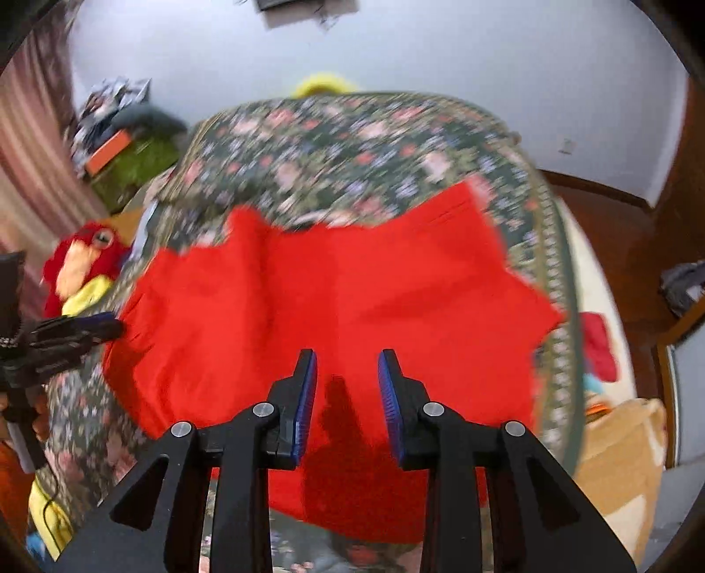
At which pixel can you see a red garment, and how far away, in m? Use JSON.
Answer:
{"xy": [335, 300], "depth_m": 0.185}

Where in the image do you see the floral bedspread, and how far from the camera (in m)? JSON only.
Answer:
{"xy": [353, 137], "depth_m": 0.421}

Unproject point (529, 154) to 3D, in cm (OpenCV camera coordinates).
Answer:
(96.2, -71.5, 104.2)

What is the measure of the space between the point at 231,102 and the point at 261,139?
104.3 centimetres

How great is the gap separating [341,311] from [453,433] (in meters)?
0.125

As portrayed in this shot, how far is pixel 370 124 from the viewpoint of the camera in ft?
1.411

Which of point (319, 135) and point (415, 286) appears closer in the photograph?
point (415, 286)

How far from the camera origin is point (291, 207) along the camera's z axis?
0.402 m

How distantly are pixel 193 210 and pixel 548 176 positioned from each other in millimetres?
1585

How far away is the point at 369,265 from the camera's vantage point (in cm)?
19.6

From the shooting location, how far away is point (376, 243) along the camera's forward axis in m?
0.208

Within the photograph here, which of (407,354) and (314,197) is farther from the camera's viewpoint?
(314,197)

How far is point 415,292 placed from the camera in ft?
0.590

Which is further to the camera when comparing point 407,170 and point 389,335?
point 407,170

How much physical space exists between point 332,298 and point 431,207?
4.22 inches

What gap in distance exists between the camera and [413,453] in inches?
2.41

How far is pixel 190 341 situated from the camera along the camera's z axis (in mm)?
230

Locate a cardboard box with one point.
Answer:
(626,445)

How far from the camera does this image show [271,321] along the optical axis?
17.8 cm

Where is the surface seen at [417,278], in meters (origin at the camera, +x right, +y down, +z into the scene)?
(0.050, -0.009, 0.184)
